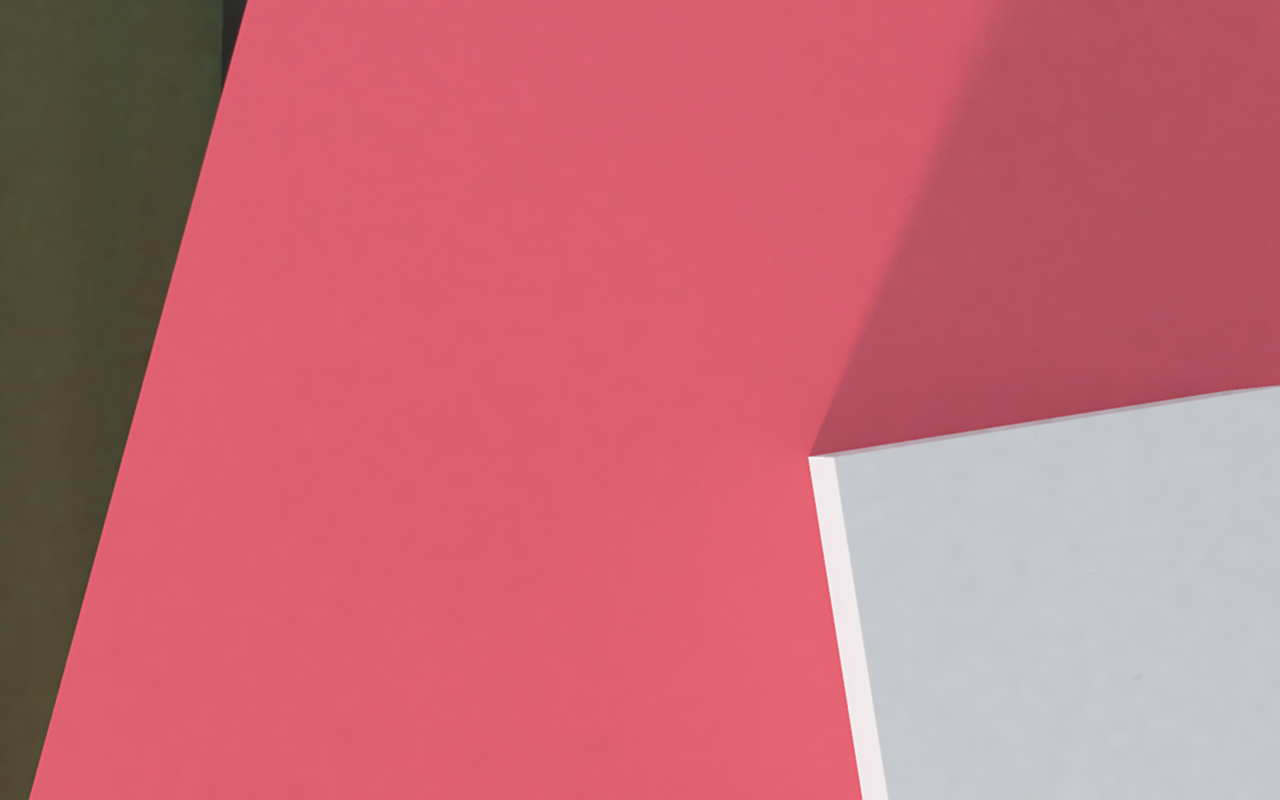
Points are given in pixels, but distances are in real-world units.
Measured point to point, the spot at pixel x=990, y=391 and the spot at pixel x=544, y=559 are 5 cm apart.
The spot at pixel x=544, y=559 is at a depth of 36 cm.
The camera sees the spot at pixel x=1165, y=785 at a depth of 31 cm.
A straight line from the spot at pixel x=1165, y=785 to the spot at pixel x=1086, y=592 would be 2 cm long.
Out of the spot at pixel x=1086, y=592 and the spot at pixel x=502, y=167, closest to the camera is the spot at pixel x=1086, y=592.
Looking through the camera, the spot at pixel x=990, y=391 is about 36 cm away.
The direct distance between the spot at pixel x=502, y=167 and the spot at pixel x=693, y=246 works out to 2 cm.
